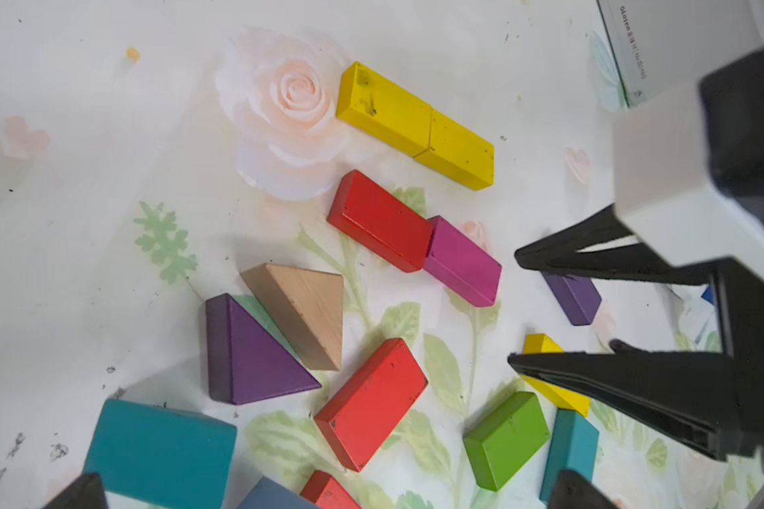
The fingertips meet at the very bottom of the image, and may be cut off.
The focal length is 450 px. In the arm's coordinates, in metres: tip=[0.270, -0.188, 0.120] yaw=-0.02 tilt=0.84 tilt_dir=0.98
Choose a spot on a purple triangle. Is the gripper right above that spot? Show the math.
Purple triangle: pixel (244, 360)
Where the gripper would land: (220, 438)
Gap right in the picture ≈ 0.012 m
Gap up in the picture ≈ 0.025 m
Picture right, in the arm's axes = (cos(yaw), sin(yaw)) = (cos(-0.02), sin(-0.02)) = (1.000, -0.020)
Picture up, in the arm's axes = (-sin(yaw), cos(yaw)) = (0.020, 1.000)
Move = gap right × picture right + gap up × picture up = 0.012 × (1.000, -0.020) + 0.025 × (0.020, 1.000) = (0.013, 0.025) m
Target = tip + move = (0.270, -0.188) + (0.013, 0.025) = (0.283, -0.163) m
Length of the move = √(0.013² + 0.025²) = 0.028 m
Lined up (within 0.02 m)? 0.028 ≥ 0.02, so no
